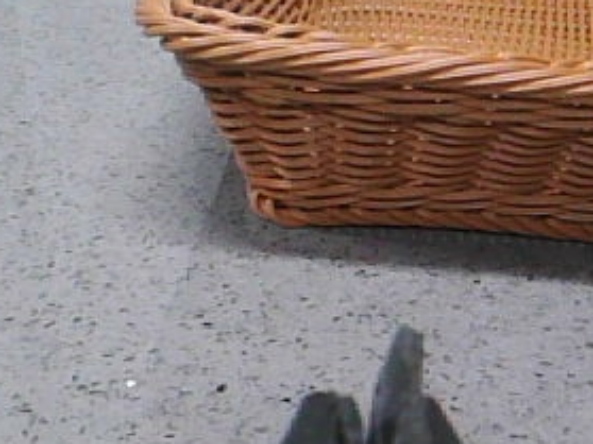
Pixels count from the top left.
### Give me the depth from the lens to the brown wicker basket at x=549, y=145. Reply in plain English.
27.9 cm, roughly.

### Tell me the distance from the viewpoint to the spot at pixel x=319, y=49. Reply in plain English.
About 26.3 cm from the camera.

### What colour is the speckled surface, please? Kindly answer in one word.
Grey

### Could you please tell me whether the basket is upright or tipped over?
It is upright.

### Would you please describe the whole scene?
A brown wicker basket with a braided rim stands on a grey speckled surface, only partly in view at the top and right of the photo. At the bottom edge, the dark tips of what look like the gripper's fingers point towards it. The rest of the surface in view looks clear.

